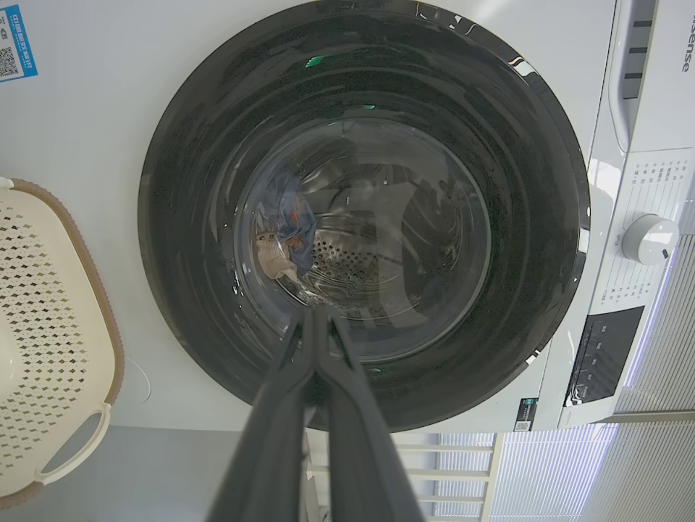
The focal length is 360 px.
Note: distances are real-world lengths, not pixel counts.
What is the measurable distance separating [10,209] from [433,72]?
1.419 ft

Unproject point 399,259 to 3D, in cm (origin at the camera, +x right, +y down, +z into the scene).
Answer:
(6.5, -0.1, 44.5)

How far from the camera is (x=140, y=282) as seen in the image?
0.421m

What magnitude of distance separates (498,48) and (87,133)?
15.85 inches

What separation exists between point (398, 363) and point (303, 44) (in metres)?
0.351

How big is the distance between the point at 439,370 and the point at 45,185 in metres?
0.505

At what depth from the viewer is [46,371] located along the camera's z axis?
16.22 inches

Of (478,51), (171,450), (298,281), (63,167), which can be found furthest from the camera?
(171,450)

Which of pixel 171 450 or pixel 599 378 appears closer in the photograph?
pixel 599 378

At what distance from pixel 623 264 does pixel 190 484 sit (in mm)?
937

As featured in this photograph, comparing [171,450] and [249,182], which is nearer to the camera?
[249,182]

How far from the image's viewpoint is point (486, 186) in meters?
0.348

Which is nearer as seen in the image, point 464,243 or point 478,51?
point 478,51

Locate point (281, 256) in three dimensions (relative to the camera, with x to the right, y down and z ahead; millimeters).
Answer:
(-95, -6, 499)

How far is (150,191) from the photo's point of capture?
0.334 meters

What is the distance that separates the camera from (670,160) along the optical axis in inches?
13.26

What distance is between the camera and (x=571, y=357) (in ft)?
1.404

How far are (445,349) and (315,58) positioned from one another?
0.331m

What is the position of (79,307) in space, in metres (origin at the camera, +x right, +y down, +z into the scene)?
(-0.329, 0.058, 0.408)

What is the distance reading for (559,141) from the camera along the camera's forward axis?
11.79 inches

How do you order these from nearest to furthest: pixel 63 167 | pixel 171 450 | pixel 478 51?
pixel 478 51 < pixel 63 167 < pixel 171 450

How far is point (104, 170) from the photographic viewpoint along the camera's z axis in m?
0.362

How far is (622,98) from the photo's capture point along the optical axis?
0.305 meters
